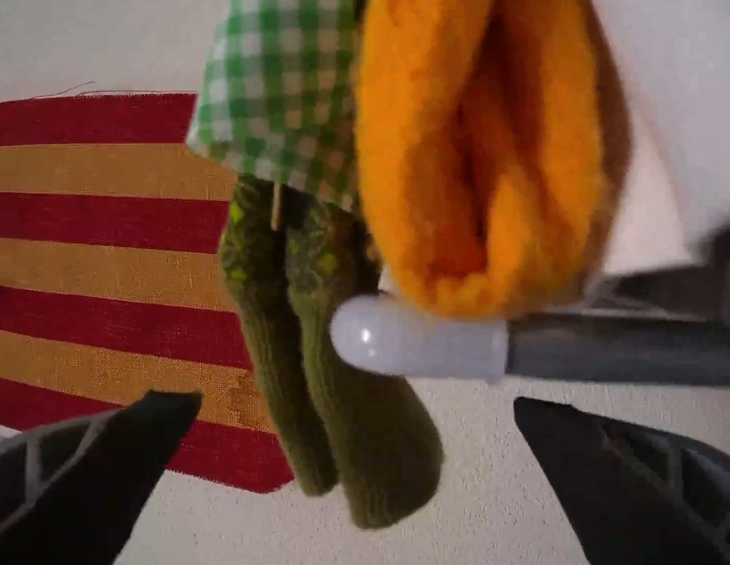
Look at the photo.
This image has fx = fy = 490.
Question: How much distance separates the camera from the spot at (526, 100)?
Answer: 7.6 centimeters.

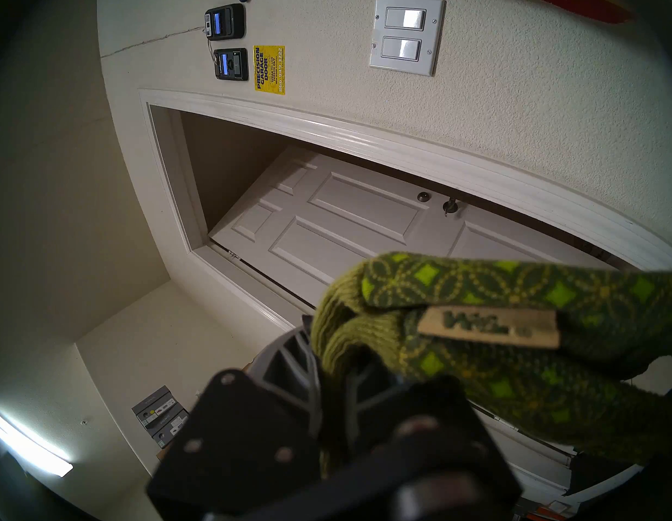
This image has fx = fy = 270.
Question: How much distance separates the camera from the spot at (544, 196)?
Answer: 35.8 centimeters.

